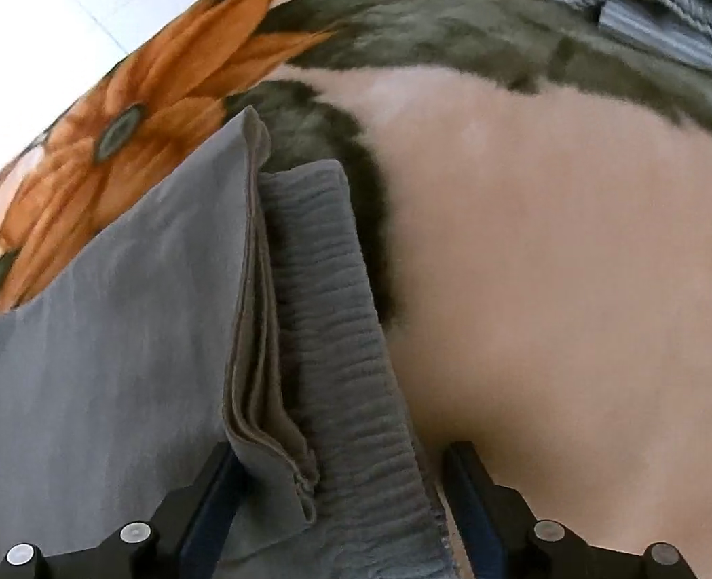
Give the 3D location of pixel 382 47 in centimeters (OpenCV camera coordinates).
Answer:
(1.6, -14.3, 21.7)

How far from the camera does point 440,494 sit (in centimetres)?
9.9

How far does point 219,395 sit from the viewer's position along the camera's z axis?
11.7cm

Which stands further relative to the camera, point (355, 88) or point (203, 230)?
point (355, 88)

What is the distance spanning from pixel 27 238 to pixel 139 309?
0.386m

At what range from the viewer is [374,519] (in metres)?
0.090

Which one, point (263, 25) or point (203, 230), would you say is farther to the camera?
point (263, 25)

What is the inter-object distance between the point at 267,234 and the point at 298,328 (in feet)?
0.119

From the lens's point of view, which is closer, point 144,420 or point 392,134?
point 144,420

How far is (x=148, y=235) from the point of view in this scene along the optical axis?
0.512 ft

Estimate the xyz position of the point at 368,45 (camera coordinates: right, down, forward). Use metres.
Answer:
(0.008, -0.151, 0.226)

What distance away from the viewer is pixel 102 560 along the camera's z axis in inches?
2.14

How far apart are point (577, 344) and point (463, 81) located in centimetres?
12.8

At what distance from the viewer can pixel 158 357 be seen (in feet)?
0.437

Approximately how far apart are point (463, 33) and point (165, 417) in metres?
0.234

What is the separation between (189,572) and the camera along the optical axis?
0.062 meters

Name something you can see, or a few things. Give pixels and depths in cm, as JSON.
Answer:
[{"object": "ribbed waistband", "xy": [347, 363], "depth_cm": 11.1}, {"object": "stacked folded layers", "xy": [272, 424], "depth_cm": 10.4}]

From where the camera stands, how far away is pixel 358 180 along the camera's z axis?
0.155 meters
